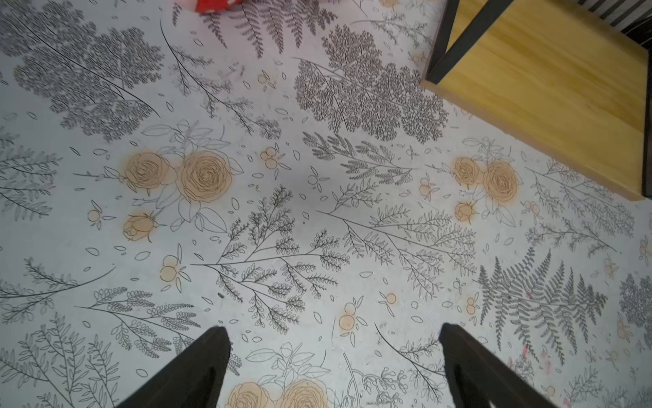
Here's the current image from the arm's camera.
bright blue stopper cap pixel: bright blue stopper cap not visible
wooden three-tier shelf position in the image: 549,88
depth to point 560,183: 0.250m
